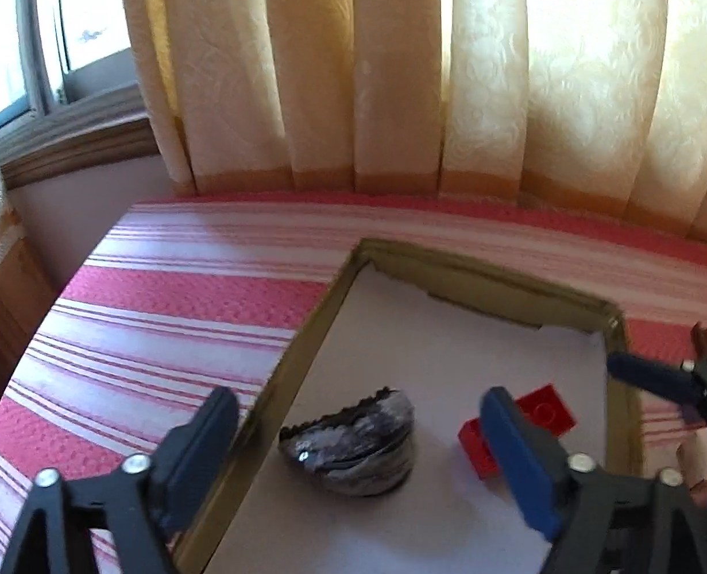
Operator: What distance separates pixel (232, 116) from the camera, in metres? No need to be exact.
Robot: 0.32 m.
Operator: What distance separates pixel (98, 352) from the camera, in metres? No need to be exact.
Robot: 0.23 m.
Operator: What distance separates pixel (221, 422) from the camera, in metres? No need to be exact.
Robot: 0.09 m.
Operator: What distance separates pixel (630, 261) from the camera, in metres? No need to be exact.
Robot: 0.31 m.
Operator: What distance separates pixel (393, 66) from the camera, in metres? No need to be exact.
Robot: 0.27 m.
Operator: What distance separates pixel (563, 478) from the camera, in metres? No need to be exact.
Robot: 0.07 m.
